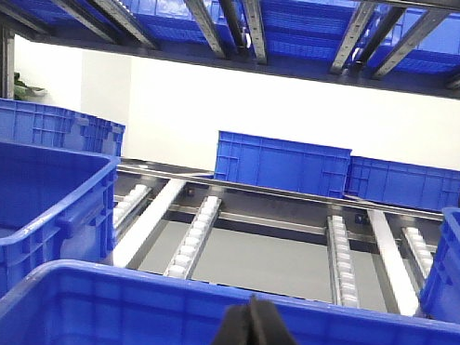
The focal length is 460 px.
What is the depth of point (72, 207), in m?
0.599
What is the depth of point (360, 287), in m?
0.849
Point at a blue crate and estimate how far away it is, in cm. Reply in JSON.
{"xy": [305, 167], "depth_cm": 149.0}
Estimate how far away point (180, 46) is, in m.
2.031
